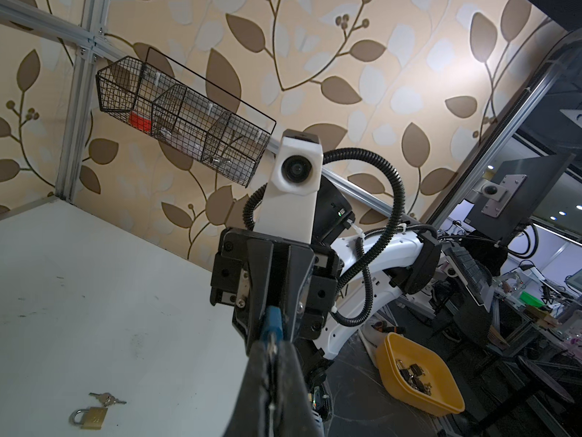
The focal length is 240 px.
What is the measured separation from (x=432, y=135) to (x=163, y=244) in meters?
0.870

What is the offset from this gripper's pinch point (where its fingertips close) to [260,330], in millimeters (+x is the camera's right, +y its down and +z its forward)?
(-8, 2, 29)

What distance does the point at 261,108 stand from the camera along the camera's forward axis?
651 mm

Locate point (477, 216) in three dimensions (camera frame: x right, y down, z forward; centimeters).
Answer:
(56.5, -0.7, 78.5)

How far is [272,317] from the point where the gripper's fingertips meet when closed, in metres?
0.027

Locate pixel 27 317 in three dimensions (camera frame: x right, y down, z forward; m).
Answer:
(-0.468, 0.164, 0.397)

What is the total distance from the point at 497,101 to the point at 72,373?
1.069 meters

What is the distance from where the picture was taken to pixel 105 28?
22.71 inches

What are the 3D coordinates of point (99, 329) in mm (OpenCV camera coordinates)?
(-371, 201, 444)

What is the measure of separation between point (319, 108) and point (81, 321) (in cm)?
69.6

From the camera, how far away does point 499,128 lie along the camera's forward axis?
0.666 m

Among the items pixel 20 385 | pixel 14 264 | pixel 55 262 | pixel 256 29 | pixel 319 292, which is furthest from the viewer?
pixel 256 29

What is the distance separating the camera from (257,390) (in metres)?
0.069

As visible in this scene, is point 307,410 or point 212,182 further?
point 212,182

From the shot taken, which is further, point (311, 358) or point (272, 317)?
point (311, 358)

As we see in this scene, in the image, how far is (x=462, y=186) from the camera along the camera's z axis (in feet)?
2.327

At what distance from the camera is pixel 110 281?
53.7cm

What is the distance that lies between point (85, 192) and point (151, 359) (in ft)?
1.881

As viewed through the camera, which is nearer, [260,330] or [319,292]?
[260,330]

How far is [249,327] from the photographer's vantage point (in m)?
0.126

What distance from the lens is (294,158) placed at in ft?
0.546

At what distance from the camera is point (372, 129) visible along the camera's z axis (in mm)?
679

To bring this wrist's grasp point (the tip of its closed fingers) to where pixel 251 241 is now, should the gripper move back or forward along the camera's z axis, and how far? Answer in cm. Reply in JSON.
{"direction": "forward", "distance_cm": 8.7}

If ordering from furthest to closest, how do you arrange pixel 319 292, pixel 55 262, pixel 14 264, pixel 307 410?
pixel 55 262 > pixel 14 264 > pixel 319 292 > pixel 307 410

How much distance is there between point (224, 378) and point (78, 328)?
0.294 meters

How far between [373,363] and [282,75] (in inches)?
32.93

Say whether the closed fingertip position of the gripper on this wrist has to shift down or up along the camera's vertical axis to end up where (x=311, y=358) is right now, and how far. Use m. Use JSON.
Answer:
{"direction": "down", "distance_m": 0.209}
